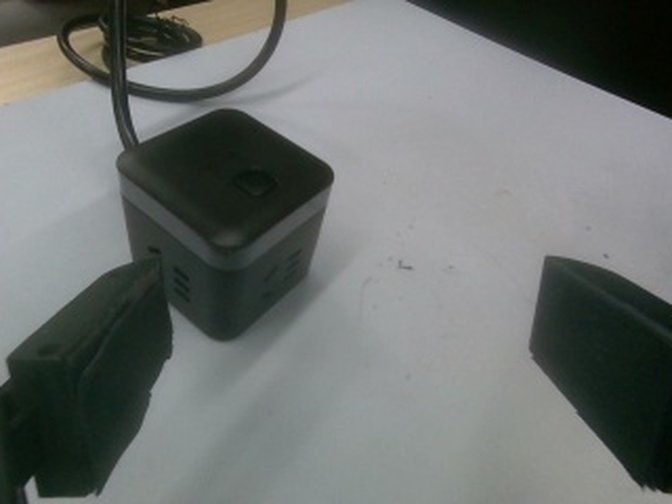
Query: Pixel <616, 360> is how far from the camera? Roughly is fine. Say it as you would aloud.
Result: eight centimetres
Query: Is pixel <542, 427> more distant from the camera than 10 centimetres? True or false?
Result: true
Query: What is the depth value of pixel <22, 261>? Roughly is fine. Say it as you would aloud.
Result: eighteen centimetres
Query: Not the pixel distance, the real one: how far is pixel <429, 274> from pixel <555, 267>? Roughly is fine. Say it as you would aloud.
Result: fourteen centimetres
